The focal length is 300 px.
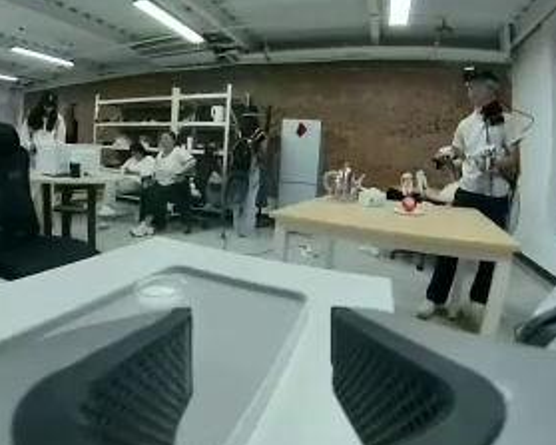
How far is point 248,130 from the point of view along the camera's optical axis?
234.0 cm

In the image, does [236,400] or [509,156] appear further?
[509,156]

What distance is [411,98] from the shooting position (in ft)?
8.043

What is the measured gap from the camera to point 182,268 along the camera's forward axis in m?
0.349

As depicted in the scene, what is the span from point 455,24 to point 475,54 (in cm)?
30.4

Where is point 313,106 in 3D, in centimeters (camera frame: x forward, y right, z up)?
(271.8, 35.2, 110.0)

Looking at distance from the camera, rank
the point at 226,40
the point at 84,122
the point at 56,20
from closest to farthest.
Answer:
the point at 56,20 → the point at 226,40 → the point at 84,122

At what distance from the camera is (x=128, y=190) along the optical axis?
2496 millimetres

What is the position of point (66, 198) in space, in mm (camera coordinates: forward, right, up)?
(1401, -1125, 94)

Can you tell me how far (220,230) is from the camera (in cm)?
257.4

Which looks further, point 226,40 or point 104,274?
point 226,40

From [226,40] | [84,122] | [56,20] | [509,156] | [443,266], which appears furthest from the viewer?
[84,122]

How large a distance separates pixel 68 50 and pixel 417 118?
12.869 ft

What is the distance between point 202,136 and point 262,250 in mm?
1456

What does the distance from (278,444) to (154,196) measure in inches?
94.43

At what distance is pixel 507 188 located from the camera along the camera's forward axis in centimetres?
109.8

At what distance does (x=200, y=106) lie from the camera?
9.400 ft

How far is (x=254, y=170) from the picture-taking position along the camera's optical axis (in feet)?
7.718

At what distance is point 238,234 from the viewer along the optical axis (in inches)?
98.05

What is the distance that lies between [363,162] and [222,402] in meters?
2.732

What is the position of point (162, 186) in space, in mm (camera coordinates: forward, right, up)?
(2320, -935, 274)

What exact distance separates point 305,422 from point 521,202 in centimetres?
271.7

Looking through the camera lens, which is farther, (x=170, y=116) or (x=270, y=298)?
(x=170, y=116)
